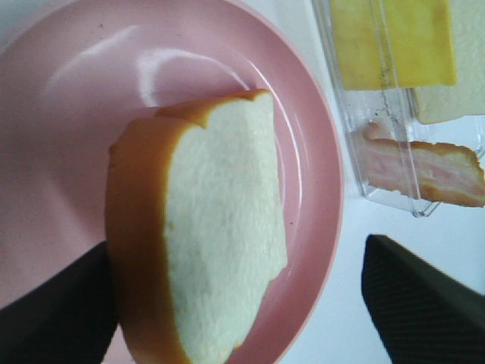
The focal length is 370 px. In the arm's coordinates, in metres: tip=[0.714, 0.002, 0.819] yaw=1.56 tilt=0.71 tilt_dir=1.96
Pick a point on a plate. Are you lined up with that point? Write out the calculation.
Plate: pixel (86, 67)
Going straight down, the gripper lands at: (133, 213)
Gap right in the picture ≈ -0.020 m
Gap up in the picture ≈ 0.068 m
Picture right, in the arm's axes = (cos(yaw), sin(yaw)) = (cos(1.56), sin(1.56)) = (0.011, 1.000)
Picture up, in the arm's axes = (-sin(yaw), cos(yaw)) = (-1.000, 0.011)
Move = gap right × picture right + gap up × picture up = -0.020 × (0.011, 1.000) + 0.068 × (-1.000, 0.011) = (-0.068, -0.019) m
Goal = tip + move = (0.714, 0.002) + (-0.068, -0.019) = (0.646, -0.017) m
Length of the move = √((-0.068)² + (-0.019)²) = 0.071 m
Lined up (within 0.02 m)? 0.071 ≥ 0.02, so no
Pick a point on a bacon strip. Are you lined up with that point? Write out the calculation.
Bacon strip: pixel (449, 171)
Going straight down, the gripper lands at: (133, 213)
Gap right in the picture ≈ 0.177 m
Gap up in the picture ≈ 0.019 m
Picture right, in the arm's axes = (cos(yaw), sin(yaw)) = (cos(1.56), sin(1.56)) = (0.011, 1.000)
Picture up, in the arm's axes = (-sin(yaw), cos(yaw)) = (-1.000, 0.011)
Move = gap right × picture right + gap up × picture up = 0.177 × (0.011, 1.000) + 0.019 × (-1.000, 0.011) = (-0.017, 0.177) m
Goal = tip + move = (0.714, 0.002) + (-0.017, 0.177) = (0.697, 0.179) m
Length of the move = √((-0.017)² + 0.177²) = 0.178 m
Lined up (within 0.02 m)? 0.178 ≥ 0.02, so no
